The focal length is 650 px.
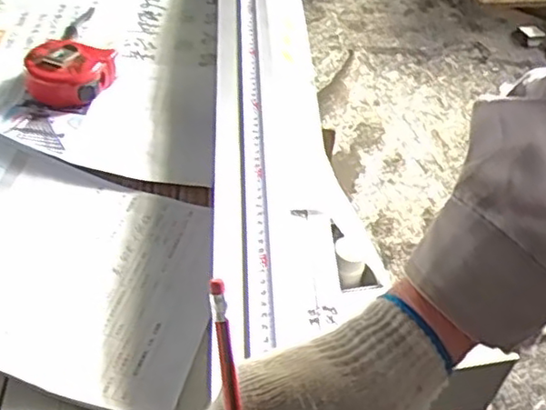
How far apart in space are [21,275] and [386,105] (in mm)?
1419

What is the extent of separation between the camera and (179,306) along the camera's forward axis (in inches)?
20.47

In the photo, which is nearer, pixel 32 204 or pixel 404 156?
pixel 32 204

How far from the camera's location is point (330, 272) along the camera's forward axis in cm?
64.5

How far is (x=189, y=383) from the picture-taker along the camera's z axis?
47.0 centimetres

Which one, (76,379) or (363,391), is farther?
(76,379)

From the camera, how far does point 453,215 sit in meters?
0.339

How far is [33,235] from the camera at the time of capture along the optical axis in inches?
23.04

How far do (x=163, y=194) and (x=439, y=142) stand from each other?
1254mm

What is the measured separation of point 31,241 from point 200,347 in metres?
0.200

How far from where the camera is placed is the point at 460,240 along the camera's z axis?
327 mm

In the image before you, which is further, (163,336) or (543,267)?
(163,336)

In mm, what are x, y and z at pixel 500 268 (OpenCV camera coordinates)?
(110, 31, 318)

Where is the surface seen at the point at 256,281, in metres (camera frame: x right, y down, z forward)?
(-0.012, 0.055, 0.471)

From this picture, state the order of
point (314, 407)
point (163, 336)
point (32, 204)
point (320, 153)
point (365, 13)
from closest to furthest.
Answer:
point (314, 407), point (163, 336), point (32, 204), point (320, 153), point (365, 13)

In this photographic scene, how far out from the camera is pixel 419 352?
1.038 feet

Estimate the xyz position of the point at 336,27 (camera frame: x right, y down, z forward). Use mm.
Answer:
(216, -604, 2230)

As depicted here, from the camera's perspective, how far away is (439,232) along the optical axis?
340 millimetres

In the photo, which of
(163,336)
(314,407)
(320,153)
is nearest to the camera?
(314,407)

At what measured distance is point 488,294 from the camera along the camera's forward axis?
319mm

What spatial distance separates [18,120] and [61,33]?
0.218m

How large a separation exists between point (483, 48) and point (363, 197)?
0.850 m

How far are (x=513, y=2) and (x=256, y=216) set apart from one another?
78.22 inches
